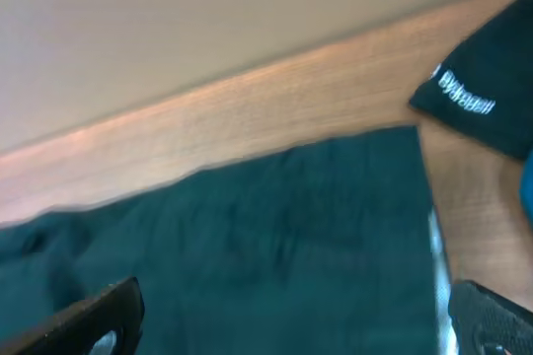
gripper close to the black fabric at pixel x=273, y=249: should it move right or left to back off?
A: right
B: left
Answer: A
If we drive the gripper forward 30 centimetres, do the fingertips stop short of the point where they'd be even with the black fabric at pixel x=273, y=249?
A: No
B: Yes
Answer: A
